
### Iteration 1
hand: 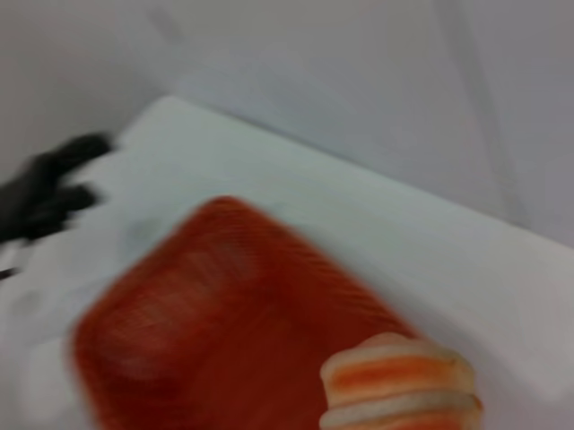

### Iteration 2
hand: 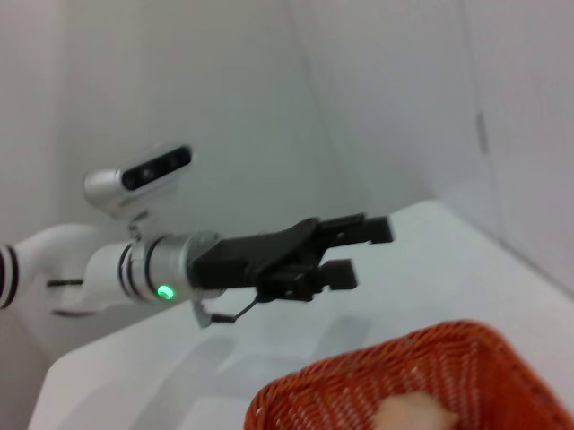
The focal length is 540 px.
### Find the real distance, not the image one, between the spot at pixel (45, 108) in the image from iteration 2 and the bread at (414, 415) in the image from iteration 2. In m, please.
They're about 0.773 meters apart.

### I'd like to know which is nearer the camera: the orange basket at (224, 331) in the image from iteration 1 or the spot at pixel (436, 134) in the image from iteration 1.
Going with the spot at pixel (436, 134) in the image from iteration 1.

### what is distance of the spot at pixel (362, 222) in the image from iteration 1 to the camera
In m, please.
Approximately 0.535 meters.

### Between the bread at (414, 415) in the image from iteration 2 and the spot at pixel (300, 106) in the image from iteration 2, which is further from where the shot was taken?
The spot at pixel (300, 106) in the image from iteration 2.

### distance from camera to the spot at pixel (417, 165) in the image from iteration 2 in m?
The camera is 0.815 meters from the spot at pixel (417, 165) in the image from iteration 2.

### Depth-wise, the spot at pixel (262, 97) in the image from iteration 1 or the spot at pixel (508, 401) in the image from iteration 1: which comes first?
The spot at pixel (508, 401) in the image from iteration 1 is closer to the camera.

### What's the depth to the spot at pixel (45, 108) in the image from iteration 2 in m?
Close to 0.914 meters.

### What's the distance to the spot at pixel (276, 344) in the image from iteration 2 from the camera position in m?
It's 0.670 meters away.

